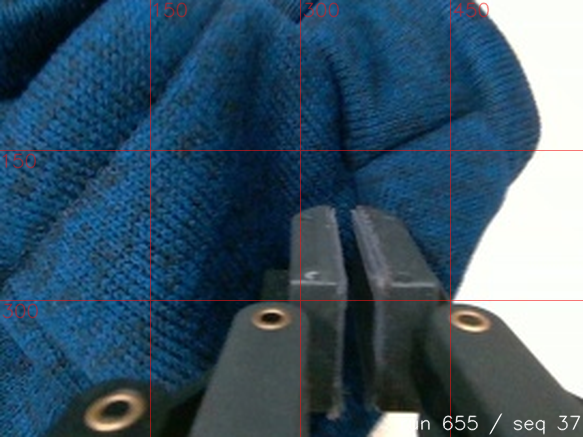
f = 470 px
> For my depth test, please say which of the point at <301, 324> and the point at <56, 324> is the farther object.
The point at <56, 324>
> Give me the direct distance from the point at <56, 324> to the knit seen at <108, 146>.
Roughly 4.0 cm
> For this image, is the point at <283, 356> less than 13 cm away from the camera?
Yes
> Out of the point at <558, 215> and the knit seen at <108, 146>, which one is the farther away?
The point at <558, 215>
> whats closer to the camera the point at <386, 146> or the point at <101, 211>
The point at <101, 211>
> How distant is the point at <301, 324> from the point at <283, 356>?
Roughly 0.8 cm
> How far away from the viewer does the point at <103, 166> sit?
Roughly 10.7 cm
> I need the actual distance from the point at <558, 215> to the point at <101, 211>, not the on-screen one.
Roughly 12.3 cm
